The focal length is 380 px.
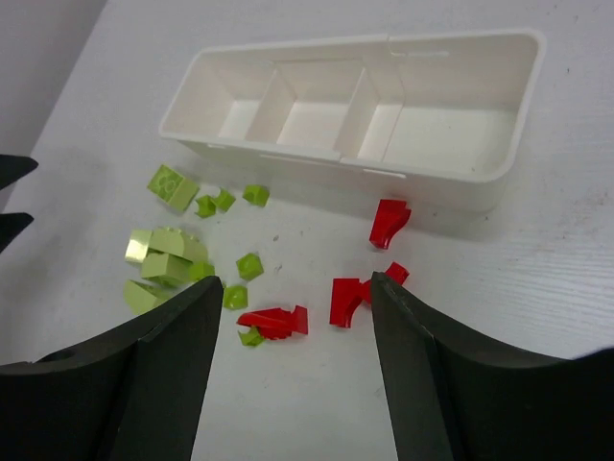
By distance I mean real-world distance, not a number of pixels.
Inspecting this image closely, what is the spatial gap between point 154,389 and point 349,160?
182mm

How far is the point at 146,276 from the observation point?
1.088ft

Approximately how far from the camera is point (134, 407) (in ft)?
0.251

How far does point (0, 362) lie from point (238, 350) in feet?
1.152

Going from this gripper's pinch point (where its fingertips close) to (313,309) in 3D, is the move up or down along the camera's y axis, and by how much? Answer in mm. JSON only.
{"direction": "down", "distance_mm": 37}

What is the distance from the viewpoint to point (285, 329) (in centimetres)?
26.3

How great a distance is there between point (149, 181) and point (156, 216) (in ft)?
0.176

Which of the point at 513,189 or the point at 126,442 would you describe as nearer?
the point at 126,442

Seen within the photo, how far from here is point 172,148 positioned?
433 mm

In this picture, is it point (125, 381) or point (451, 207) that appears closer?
point (125, 381)

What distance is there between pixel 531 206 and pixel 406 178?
83 mm

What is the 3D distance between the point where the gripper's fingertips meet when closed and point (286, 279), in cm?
15.4

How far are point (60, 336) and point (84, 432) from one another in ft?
1.405

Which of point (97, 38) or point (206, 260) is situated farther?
point (97, 38)

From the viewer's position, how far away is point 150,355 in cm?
8.4

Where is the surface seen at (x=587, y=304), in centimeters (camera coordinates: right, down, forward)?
(15.2, 3.9, 20.5)

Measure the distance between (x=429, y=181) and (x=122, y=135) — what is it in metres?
0.429

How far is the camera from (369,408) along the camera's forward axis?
0.239 meters

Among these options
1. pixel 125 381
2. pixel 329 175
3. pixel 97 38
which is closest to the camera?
pixel 125 381

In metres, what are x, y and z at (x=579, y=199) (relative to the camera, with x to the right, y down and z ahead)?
(0.162, -0.020, 0.224)

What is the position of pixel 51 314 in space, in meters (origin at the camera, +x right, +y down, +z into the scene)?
(-0.298, 0.094, 0.433)

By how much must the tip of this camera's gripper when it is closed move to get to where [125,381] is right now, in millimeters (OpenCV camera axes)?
(-30, 10, -76)

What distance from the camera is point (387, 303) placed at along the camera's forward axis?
12.0cm

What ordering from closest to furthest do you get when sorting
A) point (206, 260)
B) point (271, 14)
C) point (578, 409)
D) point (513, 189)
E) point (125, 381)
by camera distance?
point (578, 409)
point (125, 381)
point (513, 189)
point (206, 260)
point (271, 14)

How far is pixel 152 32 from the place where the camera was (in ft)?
1.835

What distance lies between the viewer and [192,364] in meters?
0.112

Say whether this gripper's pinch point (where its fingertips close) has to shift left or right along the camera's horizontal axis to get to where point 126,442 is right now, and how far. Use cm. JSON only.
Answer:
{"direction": "left", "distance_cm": 3.1}
